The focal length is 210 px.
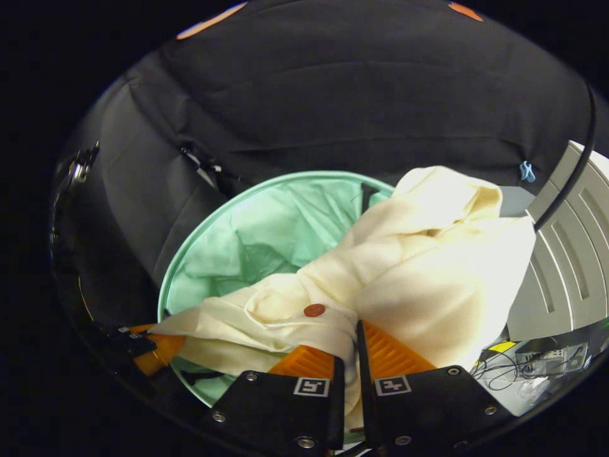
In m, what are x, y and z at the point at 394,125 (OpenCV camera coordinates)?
(0.289, -0.412, 0.569)

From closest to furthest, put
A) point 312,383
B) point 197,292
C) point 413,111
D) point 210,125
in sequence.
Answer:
point 312,383, point 197,292, point 413,111, point 210,125

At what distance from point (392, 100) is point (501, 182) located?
78.1cm

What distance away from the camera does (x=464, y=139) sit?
1.794 ft

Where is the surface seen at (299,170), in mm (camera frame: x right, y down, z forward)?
(-29, -269, 808)

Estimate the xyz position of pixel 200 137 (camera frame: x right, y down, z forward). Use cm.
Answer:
(-42.0, -38.6, 63.2)

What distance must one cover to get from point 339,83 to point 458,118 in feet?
1.48

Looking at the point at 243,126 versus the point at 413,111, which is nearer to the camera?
the point at 413,111

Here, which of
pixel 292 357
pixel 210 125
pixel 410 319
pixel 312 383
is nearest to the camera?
pixel 312 383

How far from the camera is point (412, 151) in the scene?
65.7 cm

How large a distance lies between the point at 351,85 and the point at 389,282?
627 millimetres

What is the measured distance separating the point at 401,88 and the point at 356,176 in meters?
0.51

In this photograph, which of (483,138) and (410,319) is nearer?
(410,319)

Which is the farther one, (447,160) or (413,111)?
(447,160)

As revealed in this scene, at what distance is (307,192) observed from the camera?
299 mm

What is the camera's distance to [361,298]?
0.466ft

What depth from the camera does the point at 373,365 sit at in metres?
0.07

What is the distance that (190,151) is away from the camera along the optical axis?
651 mm

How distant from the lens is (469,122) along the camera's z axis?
0.47m

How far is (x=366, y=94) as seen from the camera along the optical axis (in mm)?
479

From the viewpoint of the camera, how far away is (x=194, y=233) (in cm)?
29.0

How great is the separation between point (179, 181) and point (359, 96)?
2.206ft

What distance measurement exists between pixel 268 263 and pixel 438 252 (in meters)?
0.29
